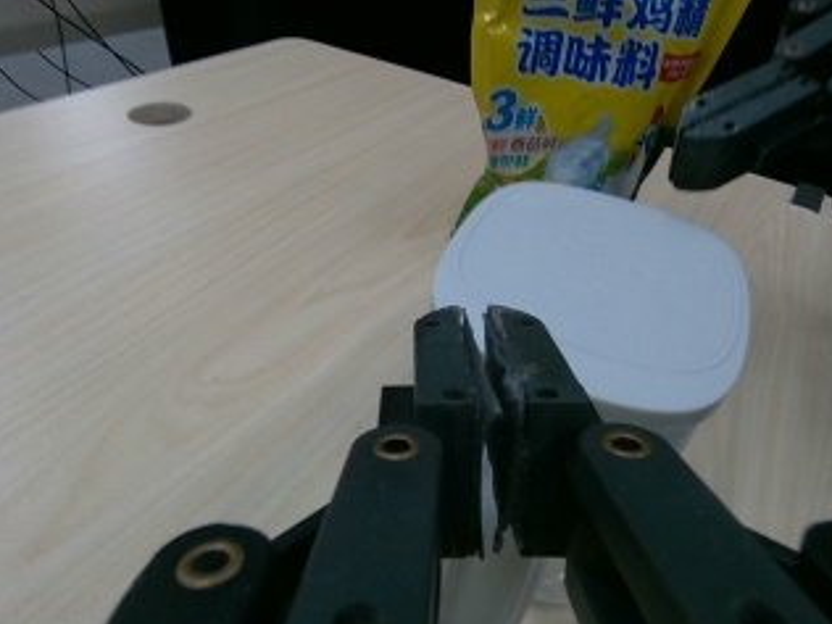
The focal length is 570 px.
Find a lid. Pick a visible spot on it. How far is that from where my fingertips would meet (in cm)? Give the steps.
Where the fingertips would meet: at (478, 351), depth ~ 11.4 cm
Lid: at (562, 254), depth ~ 13.4 cm
Forward = object depth - fingertip depth = 13.4 - 11.4 = 2.0 cm
Right of the fingertips ~ 2.2 cm
Down from the fingertips ~ -2.1 cm
Total distance = sqrt(forward**2 + right**2 + down**2) = sqrt(2.0**2 + 2.2**2 + (-2.1)**2) = 3.6 cm
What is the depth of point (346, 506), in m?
0.061
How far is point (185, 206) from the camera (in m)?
0.357
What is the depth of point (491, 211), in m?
0.146
